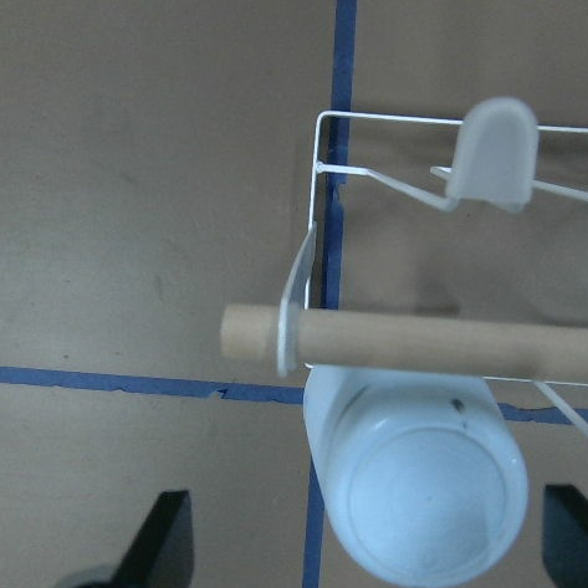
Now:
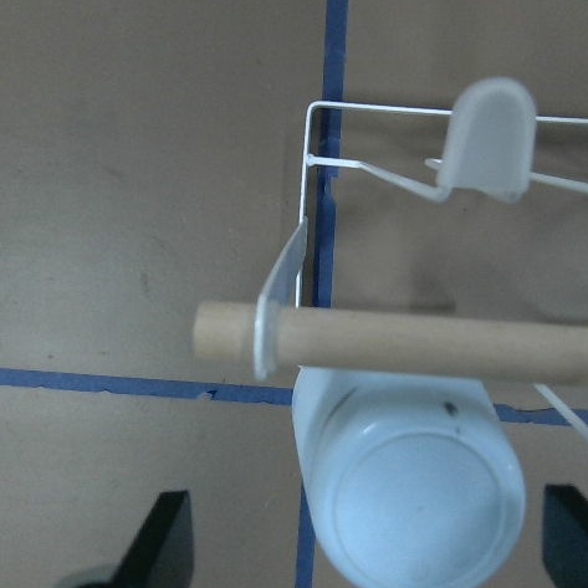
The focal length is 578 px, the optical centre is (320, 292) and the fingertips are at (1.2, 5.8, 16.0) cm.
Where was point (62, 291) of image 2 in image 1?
[79, 293]
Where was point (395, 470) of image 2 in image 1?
[406, 462]
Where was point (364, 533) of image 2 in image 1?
[377, 522]
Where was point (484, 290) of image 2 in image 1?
[487, 293]
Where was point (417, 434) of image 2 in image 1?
[426, 429]
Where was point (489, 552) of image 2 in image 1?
[493, 541]
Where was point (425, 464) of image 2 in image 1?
[434, 457]
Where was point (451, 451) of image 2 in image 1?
[459, 445]
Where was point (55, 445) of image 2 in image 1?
[70, 442]
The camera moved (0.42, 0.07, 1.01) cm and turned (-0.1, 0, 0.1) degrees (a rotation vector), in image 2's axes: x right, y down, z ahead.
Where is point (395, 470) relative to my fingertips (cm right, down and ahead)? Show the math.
Same point in image 1: (406, 462)
Lens distortion: small
Without the rotation = (406, 462) rotated by (0.1, 0, -0.1) degrees = (406, 461)
Parallax in x = 406 - 395 = 11 px
Pixels from centre = 406 - 320 = 86 px
Depth = (focal length × move right - pixels from centre × move ahead) / parallax = (578 × 0.42 - 86 × 1.01) / 11 = (242.76 - 86.86) / 11 = 155.9 / 11 = 14.2 cm
Right of the camera = (x - centre x) × depth / focal length = (395 - 320) × 14.2 / 578 = 1.8 cm
Down from the camera = (y - centre y) × depth / focal length = (470 - 292) × 14.2 / 578 = 4.4 cm
Offset = (right, down, depth) - fingertips = (1.8, 4.4, 14.2) - (1.2, 5.8, 16.0) = (0.6, -1.4, -1.8) cm
Is that point where the fingertips would close? maybe
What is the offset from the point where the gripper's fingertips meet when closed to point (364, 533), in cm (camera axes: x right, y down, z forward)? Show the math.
Same point in image 1: (377, 522)
Lens distortion: small
Without the rotation = (377, 522) rotated by (0.1, 0, -0.1) degrees = (377, 521)
Parallax in x = 377 - 364 = 13 px
Pixels from centre = 377 - 320 = 57 px
Depth = (focal length × move right - pixels from centre × move ahead) / parallax = (578 × 0.42 - 57 × 1.01) / 13 = (242.76 - 57.57) / 13 = 185.19 / 13 = 14.2 cm
Right of the camera = (x - centre x) × depth / focal length = (364 - 320) × 14.2 / 578 = 1.1 cm
Down from the camera = (y - centre y) × depth / focal length = (533 - 292) × 14.2 / 578 = 5.9 cm
Offset = (right, down, depth) - fingertips = (1.1, 5.9, 14.2) - (1.2, 5.8, 16.0) = (-0.1, 0.1, -1.8) cm
Is that point where the fingertips would close? yes
